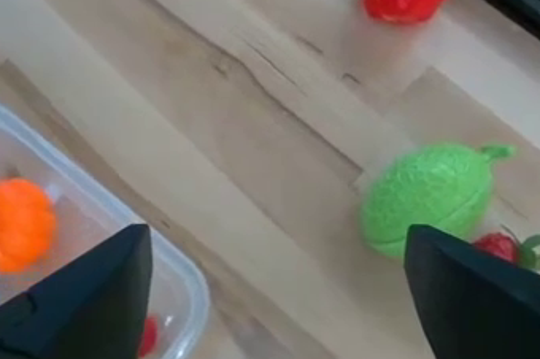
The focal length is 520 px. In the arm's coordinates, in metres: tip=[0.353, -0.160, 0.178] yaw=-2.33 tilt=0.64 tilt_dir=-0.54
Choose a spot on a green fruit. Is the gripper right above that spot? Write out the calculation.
Green fruit: at (423, 197)
Spot straight below the gripper: (316, 281)
Offset right in the image ≈ 0.053 m
Offset up in the image ≈ 0.038 m
Image right, in the arm's axes = (cos(yaw), sin(yaw)) = (cos(-2.33), sin(-2.33)) = (-0.688, -0.725)
Image up, in the arm's axes = (-sin(yaw), cos(yaw)) = (0.725, -0.688)
Move = offset right × image right + offset up × image up = 0.053 × (-0.688, -0.725) + 0.038 × (0.725, -0.688) = (-0.009, -0.065) m
Goal = tip + move = (0.353, -0.160) + (-0.009, -0.065) = (0.344, -0.225) m
Length of the move = √((-0.009)² + (-0.065)²) = 0.066 m
Lined up (within 0.02 m)? 0.066 ≥ 0.02, so no
